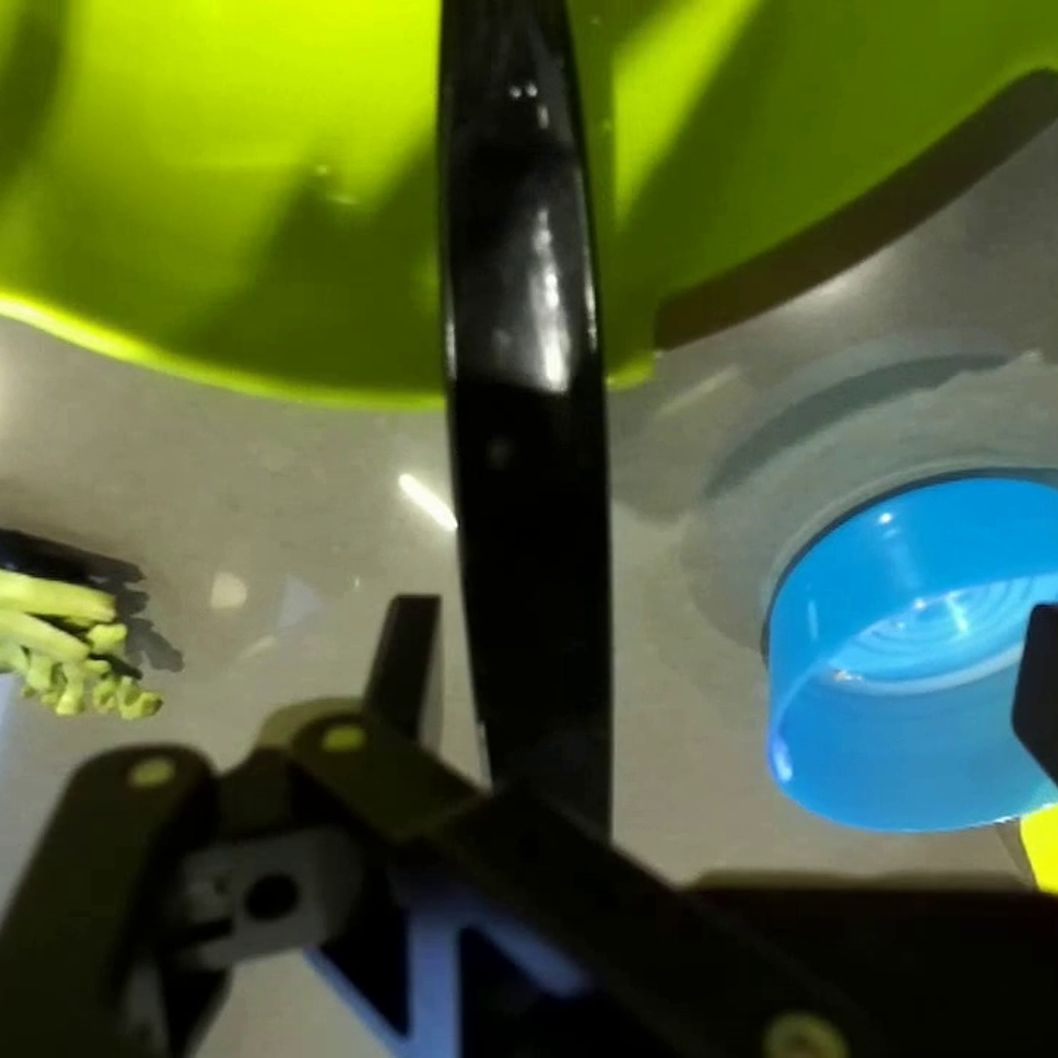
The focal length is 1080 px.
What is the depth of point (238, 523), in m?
0.290
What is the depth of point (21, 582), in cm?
27.6
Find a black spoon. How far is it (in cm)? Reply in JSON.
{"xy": [532, 443], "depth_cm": 12.6}
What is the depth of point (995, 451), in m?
0.289
